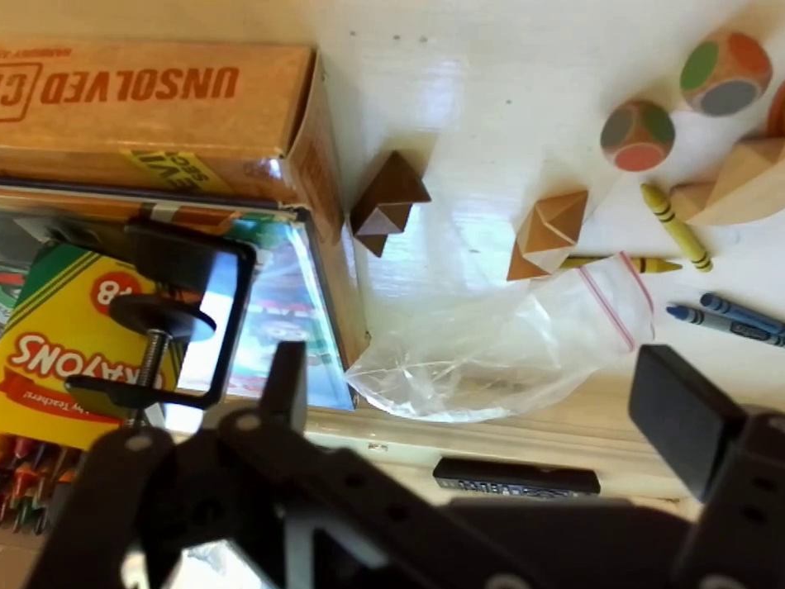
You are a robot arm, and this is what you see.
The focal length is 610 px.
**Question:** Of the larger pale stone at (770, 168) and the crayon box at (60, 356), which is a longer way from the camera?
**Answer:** the crayon box

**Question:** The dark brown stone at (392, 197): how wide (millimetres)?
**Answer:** 25 millimetres

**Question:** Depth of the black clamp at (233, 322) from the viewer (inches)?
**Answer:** 9.6 inches

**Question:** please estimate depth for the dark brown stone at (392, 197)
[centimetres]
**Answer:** 27.6 centimetres

